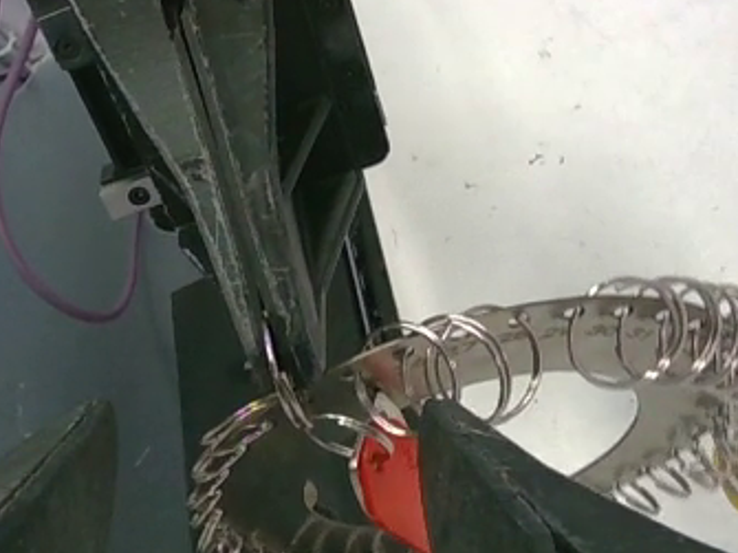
the spot at pixel <172, 371> depth (from camera) - 58.3 cm
straight-line distance the spot at pixel <172, 371> to the spot at pixel <628, 5> - 38.0 cm
the spot at pixel <375, 126> distance to camera - 22.6 cm
